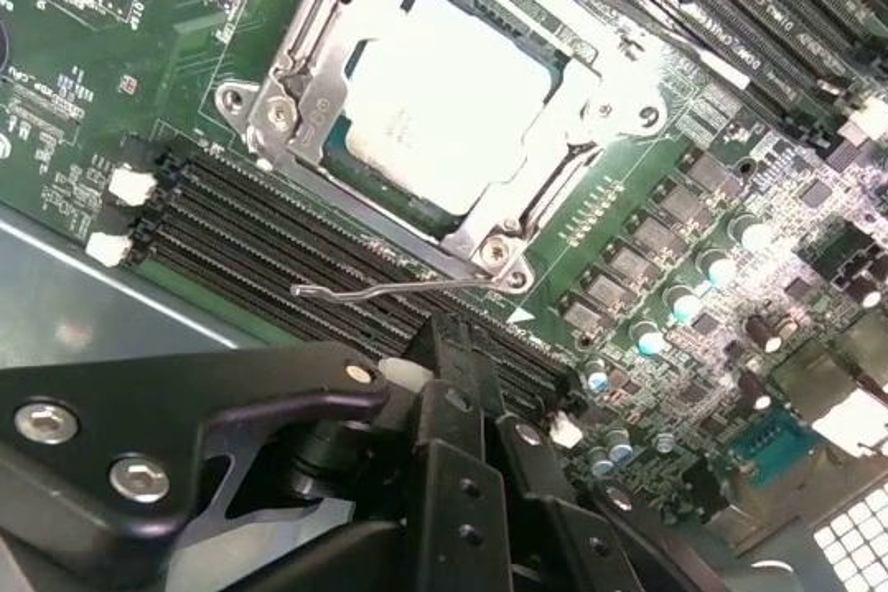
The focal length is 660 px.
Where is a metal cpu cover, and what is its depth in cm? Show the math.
Pixel: (468, 124)
Edge pixels: (287, 35), (570, 192)
Size in pixels = √((570 - 287)² + (192 - 35)²) = 324 px
Real size ≈ 8.3 cm
Distance = focal length · real size / size in pixels = 660 · 8.3 / 324 = 16.9 cm
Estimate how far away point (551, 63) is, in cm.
16.1
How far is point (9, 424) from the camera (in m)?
0.07
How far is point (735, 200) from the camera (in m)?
0.18
